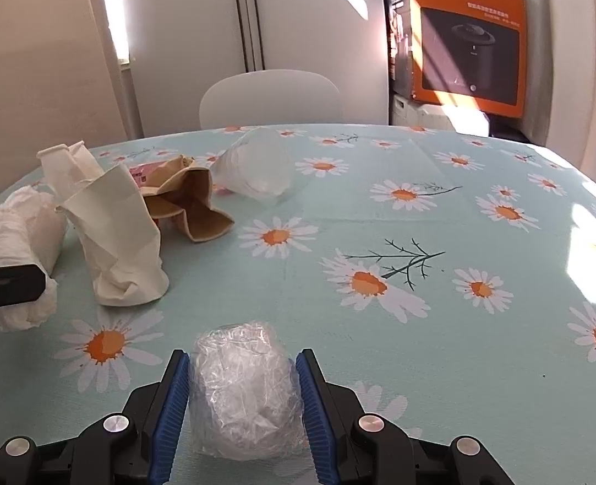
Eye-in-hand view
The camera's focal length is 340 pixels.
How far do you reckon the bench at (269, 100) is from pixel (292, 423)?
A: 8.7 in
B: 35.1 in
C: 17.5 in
B: 35.1 in
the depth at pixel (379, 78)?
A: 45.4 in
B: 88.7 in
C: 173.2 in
A: 45.4 in
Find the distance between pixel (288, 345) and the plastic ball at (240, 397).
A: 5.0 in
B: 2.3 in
B: 2.3 in
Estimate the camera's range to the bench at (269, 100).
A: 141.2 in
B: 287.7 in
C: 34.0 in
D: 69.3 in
C: 34.0 in
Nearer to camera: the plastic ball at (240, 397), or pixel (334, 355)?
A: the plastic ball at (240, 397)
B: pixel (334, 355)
A: the plastic ball at (240, 397)
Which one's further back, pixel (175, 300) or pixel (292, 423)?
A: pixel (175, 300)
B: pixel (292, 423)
A: pixel (175, 300)
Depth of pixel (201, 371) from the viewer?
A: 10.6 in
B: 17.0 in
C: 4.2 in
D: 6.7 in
C: 4.2 in
